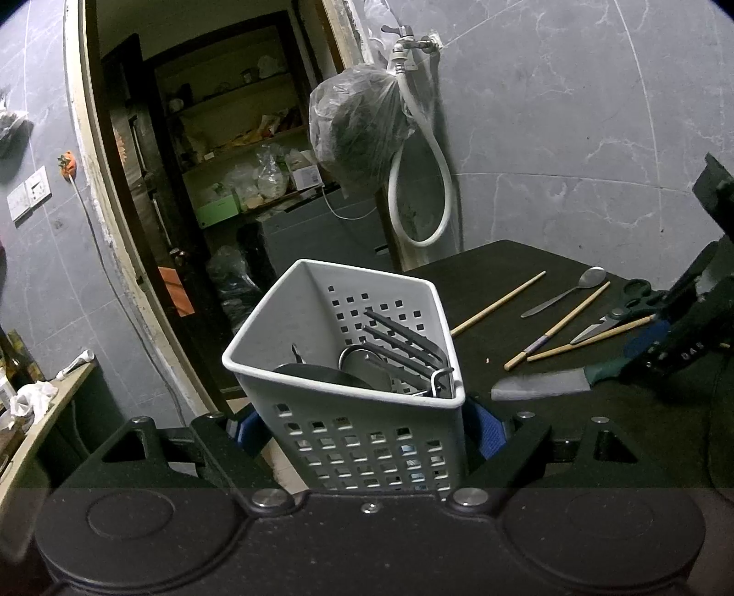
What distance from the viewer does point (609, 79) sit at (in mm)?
283

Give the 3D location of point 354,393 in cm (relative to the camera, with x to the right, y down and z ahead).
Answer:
(-0.6, 2.6, 11.9)

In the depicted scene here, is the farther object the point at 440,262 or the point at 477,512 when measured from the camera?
the point at 440,262

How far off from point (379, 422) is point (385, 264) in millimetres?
1186

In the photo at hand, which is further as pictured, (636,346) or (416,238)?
(416,238)

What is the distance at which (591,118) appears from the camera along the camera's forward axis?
0.353m

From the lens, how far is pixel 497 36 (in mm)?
420

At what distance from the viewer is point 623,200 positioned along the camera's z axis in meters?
0.368

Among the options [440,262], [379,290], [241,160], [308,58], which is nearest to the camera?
[379,290]

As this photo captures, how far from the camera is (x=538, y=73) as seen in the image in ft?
1.296

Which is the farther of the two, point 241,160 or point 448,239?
point 241,160

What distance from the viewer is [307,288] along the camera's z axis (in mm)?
213

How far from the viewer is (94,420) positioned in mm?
786

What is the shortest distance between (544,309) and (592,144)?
0.261 m

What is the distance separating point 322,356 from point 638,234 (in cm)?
45.3

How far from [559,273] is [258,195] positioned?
1863 mm

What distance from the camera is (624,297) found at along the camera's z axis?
1.219ft

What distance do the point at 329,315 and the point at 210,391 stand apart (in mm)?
936

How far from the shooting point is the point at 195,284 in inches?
59.54

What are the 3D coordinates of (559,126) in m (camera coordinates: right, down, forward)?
(0.294, -0.300, 0.418)

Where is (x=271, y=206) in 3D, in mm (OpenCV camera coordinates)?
(-610, -676, 1942)

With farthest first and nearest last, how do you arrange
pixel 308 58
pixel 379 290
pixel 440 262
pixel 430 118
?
pixel 308 58 > pixel 430 118 > pixel 440 262 > pixel 379 290

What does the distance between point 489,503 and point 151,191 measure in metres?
1.761
